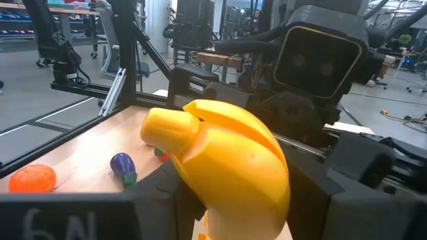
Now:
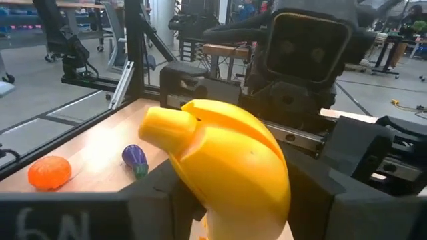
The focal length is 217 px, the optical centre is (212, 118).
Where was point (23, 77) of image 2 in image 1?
[12, 82]
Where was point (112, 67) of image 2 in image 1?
[105, 73]
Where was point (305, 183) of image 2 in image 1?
on the gripper
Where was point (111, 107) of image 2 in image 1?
[102, 114]
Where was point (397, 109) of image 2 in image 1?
[386, 119]
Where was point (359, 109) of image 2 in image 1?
[351, 119]
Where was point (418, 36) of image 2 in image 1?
[404, 49]
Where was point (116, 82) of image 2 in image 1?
[107, 89]
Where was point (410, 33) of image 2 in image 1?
[397, 45]
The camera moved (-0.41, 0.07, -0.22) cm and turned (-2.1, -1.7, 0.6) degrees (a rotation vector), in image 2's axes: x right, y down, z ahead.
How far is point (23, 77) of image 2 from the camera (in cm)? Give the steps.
In image 1: (12, 82)
Lens distortion: small
Corrected for the turn = (12, 82) rotated by (2.1, 1.7, -0.6) degrees = (22, 77)
Parallax in x = 22 - 23 = -1 px, too small to triangulate
Depth by eye ≈ 301.6 cm
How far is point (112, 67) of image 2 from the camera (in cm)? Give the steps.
In image 1: (105, 73)
Lens distortion: small
Corrected for the turn = (105, 73) rotated by (2.1, 1.7, -0.6) degrees = (112, 66)
Parallax in y = 66 - 67 = -1 px, too small to triangulate
Depth by eye ≈ 239.8 cm
